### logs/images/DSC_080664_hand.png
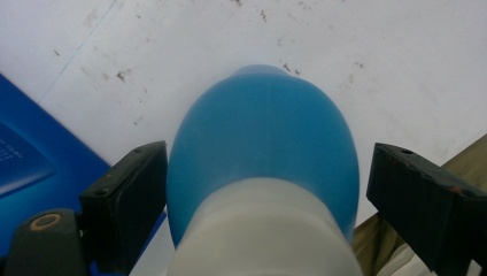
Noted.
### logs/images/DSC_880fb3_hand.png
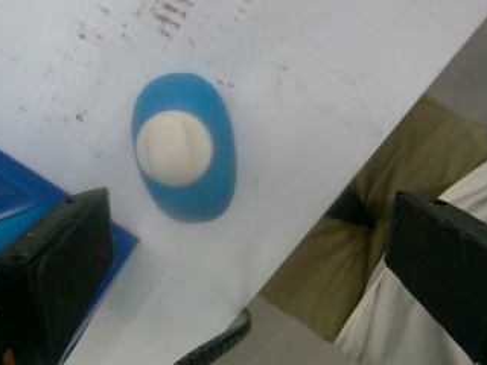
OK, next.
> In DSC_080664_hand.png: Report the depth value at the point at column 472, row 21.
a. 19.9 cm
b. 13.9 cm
a
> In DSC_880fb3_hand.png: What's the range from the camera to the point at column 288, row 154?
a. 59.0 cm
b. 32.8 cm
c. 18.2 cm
b
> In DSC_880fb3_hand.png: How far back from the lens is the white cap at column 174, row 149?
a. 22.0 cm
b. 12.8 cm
b
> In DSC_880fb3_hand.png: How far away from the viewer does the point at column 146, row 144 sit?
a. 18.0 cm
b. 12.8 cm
b
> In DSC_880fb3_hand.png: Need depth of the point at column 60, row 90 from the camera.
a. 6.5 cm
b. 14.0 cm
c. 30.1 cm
c
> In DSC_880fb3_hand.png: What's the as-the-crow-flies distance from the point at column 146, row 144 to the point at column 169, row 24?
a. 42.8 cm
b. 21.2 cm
b
